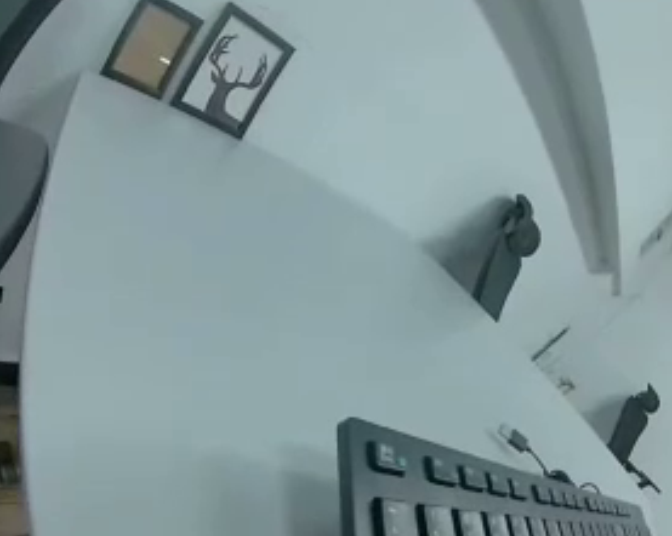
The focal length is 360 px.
what depth is the point at (x=554, y=299) at

217.6 cm

I'd like to know which is nearer the camera: the point at (x=651, y=323) or the point at (x=605, y=86).

the point at (x=605, y=86)

The point at (x=362, y=156) — depth?

92.5 cm

